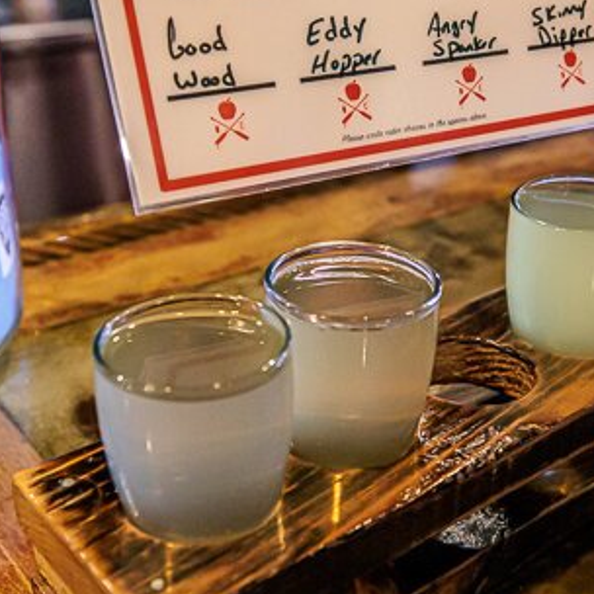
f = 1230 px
Q1. Before the grasp: does the clear glass cup at (196, 413) fit within a 0.1 meters grip aperture?
A1. yes

Q2. Measure how far the clear glass cup at (196, 413) and the wooden slat of tray at (362, 509) are from each other.
A2. roughly 0.081 meters

Q3. What depth would a depth sensor at the camera report for the wooden slat of tray at (362, 509)?
A3. roughly 0.448 meters

